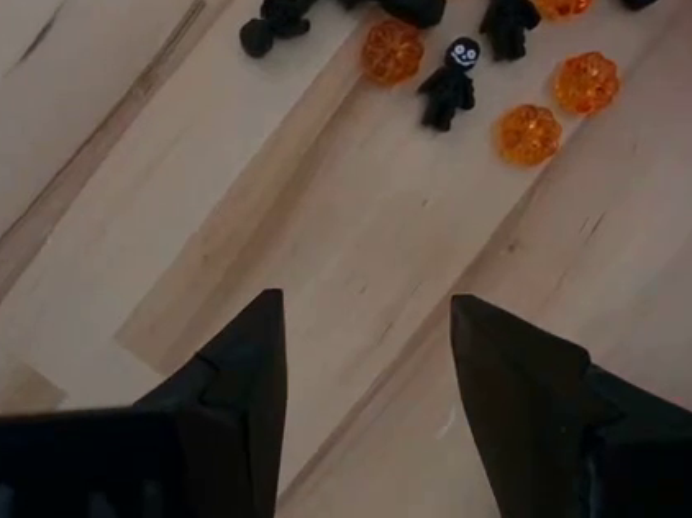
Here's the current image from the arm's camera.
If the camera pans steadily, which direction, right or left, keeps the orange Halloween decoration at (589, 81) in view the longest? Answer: right
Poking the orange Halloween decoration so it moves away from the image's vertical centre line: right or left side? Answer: left
